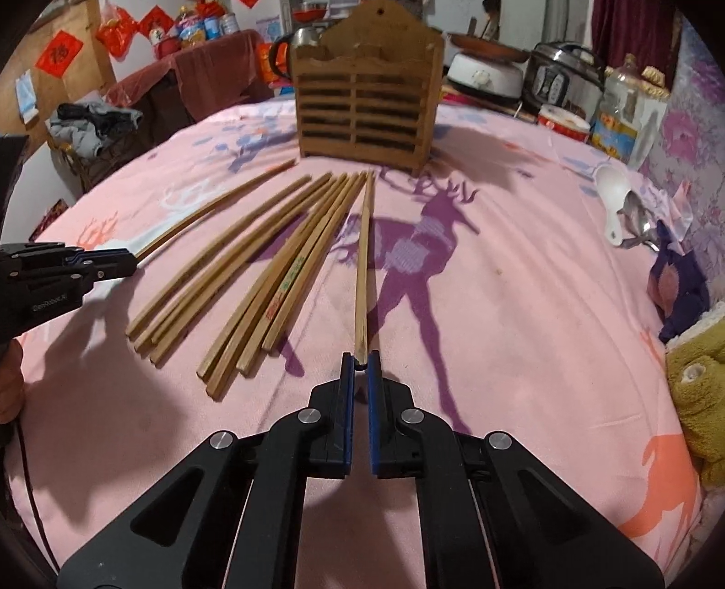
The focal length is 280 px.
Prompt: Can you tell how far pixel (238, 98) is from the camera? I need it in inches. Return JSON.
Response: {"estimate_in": 58.1}

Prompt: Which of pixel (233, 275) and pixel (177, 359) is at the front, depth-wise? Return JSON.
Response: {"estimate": "pixel (177, 359)"}

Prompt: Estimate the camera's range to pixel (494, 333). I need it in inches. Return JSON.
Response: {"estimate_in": 5.5}

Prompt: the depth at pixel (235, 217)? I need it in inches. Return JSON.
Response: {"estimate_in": 8.4}

